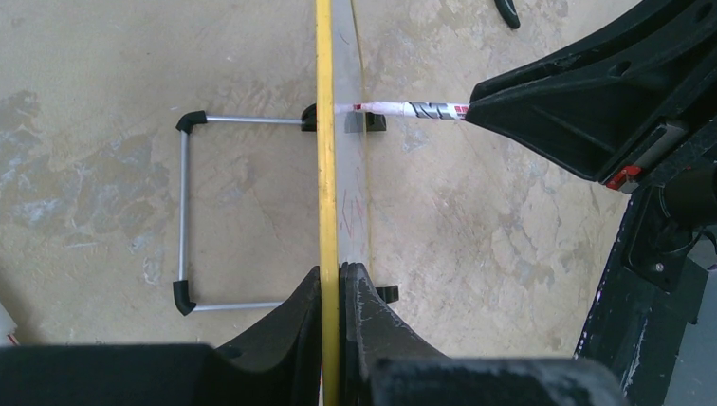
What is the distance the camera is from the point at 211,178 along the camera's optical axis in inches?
12.83

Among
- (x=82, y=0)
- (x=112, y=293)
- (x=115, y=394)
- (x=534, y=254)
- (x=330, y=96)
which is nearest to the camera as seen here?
(x=115, y=394)

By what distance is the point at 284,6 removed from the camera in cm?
36.7

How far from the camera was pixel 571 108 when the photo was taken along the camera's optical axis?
0.21 meters

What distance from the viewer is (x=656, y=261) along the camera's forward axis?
1.406 feet

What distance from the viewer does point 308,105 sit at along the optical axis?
14.12 inches

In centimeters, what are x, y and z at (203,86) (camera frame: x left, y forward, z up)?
(12.8, 33.6, 9.6)

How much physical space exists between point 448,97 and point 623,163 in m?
0.22

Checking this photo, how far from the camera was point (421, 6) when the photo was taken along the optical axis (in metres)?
0.41

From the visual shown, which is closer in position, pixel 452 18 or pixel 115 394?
pixel 115 394

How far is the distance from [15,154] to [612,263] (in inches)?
21.21

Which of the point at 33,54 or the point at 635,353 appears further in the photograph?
the point at 635,353

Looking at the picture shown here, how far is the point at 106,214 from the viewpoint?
0.30m

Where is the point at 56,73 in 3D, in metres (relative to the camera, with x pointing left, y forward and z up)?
(0.229, 0.307, 0.098)

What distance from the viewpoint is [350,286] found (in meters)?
0.12

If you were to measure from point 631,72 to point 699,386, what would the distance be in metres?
0.42

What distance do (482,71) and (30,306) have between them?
43.1 cm

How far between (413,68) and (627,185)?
0.24m

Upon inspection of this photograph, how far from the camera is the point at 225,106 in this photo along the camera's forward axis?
0.34 m

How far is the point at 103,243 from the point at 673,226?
0.55m

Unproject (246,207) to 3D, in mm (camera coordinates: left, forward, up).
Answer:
(91, 330, -3)

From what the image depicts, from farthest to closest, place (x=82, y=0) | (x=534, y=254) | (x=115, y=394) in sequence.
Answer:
(x=534, y=254), (x=82, y=0), (x=115, y=394)
